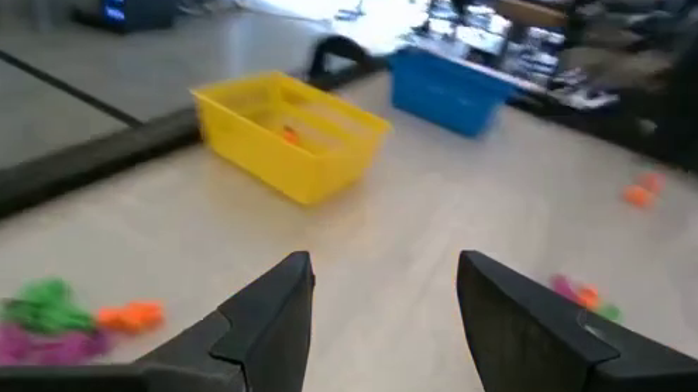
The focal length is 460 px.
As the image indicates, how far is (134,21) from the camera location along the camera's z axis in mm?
3066

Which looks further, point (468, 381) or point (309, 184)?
point (309, 184)

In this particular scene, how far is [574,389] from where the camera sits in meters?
0.06

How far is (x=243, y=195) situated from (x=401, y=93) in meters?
0.31

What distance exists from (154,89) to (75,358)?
2535 millimetres

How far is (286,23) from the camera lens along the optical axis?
4054mm

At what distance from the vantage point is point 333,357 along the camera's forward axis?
0.899ft

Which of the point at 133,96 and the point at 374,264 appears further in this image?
the point at 133,96

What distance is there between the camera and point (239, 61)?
10.102 feet

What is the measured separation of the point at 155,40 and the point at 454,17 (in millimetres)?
2204

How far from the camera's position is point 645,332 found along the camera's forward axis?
35.6 centimetres

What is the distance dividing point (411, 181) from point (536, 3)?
1653 millimetres

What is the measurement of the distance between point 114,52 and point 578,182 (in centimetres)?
301.0

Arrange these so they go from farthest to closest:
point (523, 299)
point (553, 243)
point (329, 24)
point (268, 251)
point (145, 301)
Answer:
1. point (329, 24)
2. point (553, 243)
3. point (268, 251)
4. point (145, 301)
5. point (523, 299)

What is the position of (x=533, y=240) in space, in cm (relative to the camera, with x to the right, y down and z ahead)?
(17.3, 4.2, 42.9)

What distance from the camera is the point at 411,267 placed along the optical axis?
0.36m

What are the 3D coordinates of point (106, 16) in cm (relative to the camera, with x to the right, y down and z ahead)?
(-166.3, -123.2, 307.1)

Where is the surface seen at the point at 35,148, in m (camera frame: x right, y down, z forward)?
(-1.273, -0.192, 1.819)

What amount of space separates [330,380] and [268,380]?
0.21 meters

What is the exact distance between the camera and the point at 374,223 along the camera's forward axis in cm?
40.1

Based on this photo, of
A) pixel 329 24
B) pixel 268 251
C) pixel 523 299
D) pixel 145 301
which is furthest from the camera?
pixel 329 24

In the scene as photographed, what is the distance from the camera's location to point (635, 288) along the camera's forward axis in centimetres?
40.1
